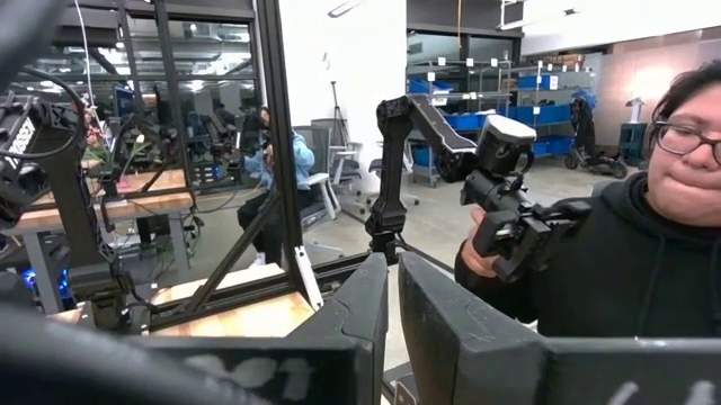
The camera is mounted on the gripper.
1. In terms of distance from the camera, by what margin does the point at (283, 320) exceed the person at (631, 259)?
21.5 centimeters
2. Depth-wise, which is further back, the point at (617, 87) or the point at (683, 276)?
The point at (617, 87)
3. Checking: how far is the point at (28, 241) from my camera right now?
162.2 centimeters
4. If you stretched a string from the point at (683, 276) straight to the person at (631, 259), how long would it be?
5.8 centimeters
